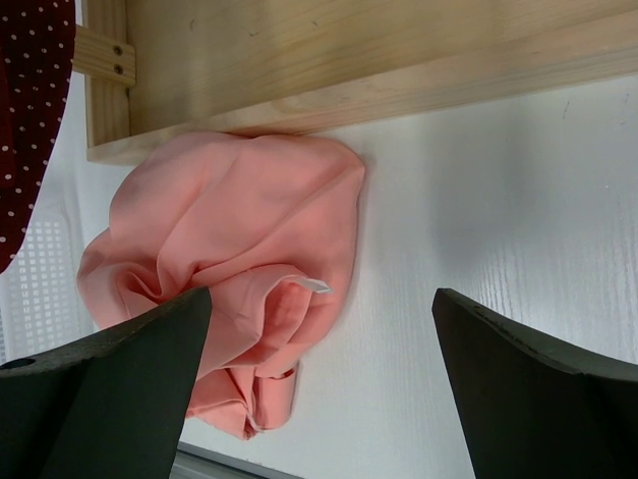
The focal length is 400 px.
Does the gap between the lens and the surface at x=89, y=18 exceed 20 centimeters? Yes.
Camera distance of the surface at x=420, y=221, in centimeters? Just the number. 31.4
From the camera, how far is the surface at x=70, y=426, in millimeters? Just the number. 69
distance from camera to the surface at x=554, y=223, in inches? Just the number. 10.7
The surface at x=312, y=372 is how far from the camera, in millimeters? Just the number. 372
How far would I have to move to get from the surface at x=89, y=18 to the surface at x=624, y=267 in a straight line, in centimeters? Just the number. 56.6
